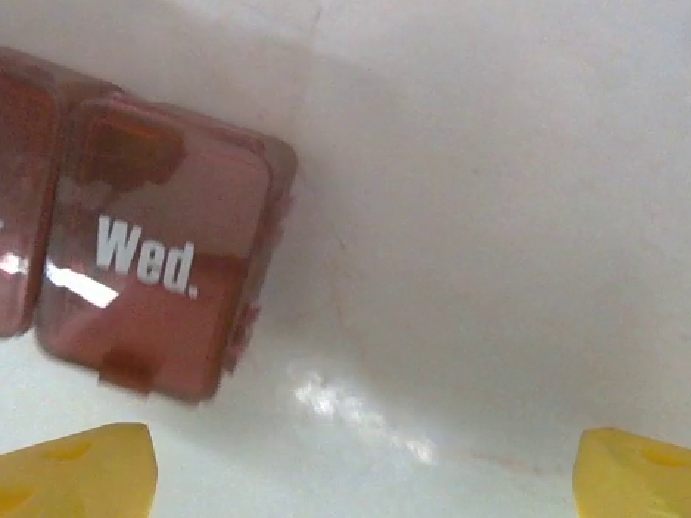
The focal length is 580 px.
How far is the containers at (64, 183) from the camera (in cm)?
8.2
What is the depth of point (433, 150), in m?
0.093
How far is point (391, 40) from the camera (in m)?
0.089
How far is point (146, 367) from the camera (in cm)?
8.2
